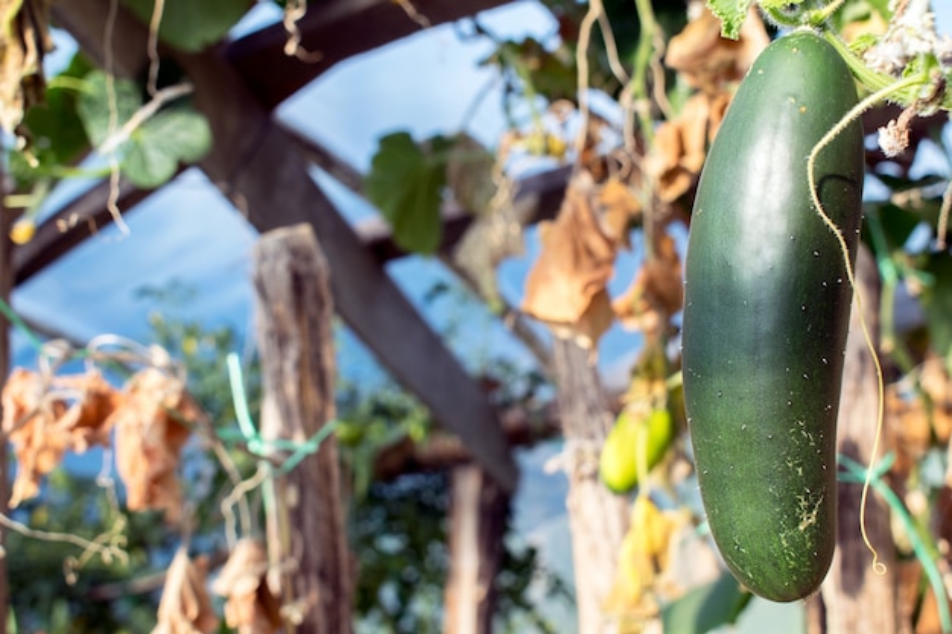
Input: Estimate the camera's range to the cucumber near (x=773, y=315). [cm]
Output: 72.4 centimetres.
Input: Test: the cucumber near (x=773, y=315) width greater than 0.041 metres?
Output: Yes.
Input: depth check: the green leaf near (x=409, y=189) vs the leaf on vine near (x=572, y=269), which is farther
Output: The green leaf.
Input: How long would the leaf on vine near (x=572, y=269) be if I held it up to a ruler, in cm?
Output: 10.8 centimetres.
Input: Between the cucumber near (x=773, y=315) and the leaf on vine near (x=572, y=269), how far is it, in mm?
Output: 420 millimetres.
